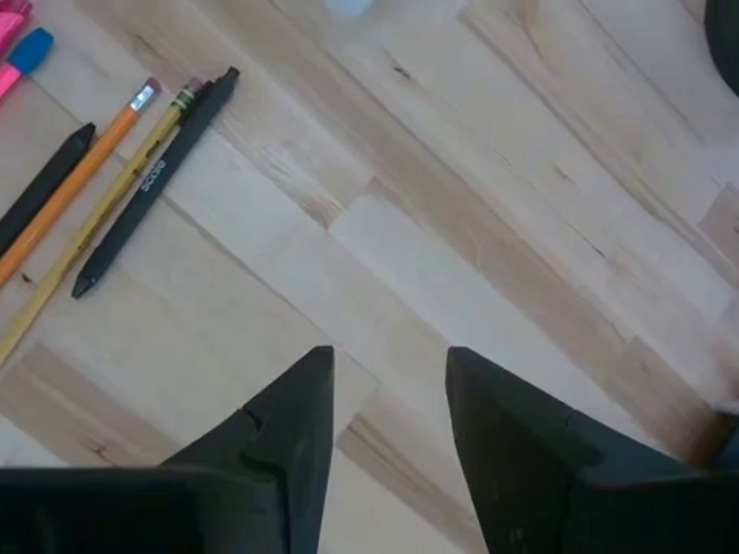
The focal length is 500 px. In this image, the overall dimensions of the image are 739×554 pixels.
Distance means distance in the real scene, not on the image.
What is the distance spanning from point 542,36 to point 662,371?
0.23 metres

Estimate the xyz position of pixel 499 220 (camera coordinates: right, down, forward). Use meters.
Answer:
(0.080, -0.035, 0.312)

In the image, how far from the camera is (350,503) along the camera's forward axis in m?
0.28

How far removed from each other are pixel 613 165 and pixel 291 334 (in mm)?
237

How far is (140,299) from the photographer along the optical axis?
0.834 ft

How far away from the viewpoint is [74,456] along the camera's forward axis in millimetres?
242

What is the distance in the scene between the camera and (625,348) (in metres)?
0.33

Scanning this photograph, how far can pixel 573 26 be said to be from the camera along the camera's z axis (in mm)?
332

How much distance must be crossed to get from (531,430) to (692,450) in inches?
13.69

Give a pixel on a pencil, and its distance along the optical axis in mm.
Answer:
(40, 230), 240 mm

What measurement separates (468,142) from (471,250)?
2.60 inches

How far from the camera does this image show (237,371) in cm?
26.6

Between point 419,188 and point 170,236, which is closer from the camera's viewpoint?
point 170,236

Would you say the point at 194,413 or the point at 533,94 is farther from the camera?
the point at 533,94

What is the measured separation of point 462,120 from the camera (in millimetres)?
308

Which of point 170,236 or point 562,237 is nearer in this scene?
point 170,236

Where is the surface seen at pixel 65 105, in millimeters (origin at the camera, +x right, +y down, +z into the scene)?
(-157, -89, 249)

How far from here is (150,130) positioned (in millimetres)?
259
